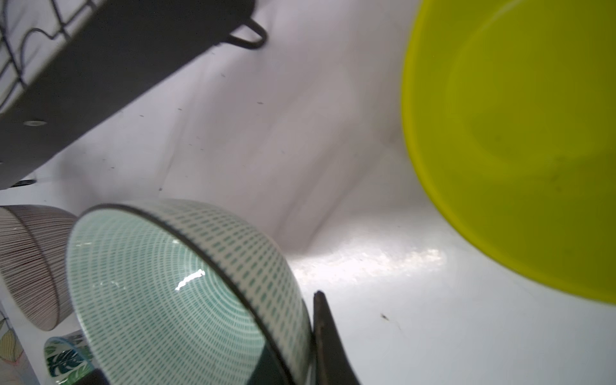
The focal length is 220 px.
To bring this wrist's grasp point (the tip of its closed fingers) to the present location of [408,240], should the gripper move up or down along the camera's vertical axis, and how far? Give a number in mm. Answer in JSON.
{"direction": "up", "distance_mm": 20}

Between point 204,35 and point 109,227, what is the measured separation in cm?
9.2

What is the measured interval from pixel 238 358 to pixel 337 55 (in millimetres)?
161

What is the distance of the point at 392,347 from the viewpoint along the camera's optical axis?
0.463 ft

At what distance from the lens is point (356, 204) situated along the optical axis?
5.15 inches

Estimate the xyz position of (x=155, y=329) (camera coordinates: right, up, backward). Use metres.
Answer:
(-0.074, -0.070, -0.110)

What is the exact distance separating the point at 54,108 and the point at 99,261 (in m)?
0.096

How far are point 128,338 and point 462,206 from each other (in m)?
0.154

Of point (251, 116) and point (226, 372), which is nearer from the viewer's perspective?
point (226, 372)

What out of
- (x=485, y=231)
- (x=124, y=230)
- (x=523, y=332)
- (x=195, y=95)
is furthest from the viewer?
(x=195, y=95)

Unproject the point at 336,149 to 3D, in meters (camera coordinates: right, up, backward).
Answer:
(0.022, 0.019, -0.128)

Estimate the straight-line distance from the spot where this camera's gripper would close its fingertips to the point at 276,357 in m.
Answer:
0.043

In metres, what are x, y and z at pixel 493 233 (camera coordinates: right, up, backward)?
(0.062, -0.015, -0.069)

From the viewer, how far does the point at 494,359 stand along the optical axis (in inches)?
4.70

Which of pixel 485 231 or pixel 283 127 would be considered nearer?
pixel 485 231

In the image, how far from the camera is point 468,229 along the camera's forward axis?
67mm

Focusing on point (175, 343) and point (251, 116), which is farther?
point (251, 116)

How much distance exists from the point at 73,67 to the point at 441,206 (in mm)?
161

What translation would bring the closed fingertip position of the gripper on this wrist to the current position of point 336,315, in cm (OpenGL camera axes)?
(2.7, -3.7, -5.8)

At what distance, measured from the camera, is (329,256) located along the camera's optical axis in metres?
0.145

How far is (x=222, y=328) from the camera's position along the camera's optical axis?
0.122m

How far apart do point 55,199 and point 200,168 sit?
0.815 ft

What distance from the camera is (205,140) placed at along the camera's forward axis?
0.534 feet

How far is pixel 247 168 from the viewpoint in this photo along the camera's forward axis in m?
0.154

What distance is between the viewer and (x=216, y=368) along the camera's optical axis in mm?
113

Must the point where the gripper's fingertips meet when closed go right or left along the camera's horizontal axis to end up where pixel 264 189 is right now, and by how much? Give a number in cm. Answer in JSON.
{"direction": "left", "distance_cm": 2.4}

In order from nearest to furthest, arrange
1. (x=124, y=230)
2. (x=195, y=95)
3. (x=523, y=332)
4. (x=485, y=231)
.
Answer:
(x=485, y=231), (x=124, y=230), (x=523, y=332), (x=195, y=95)
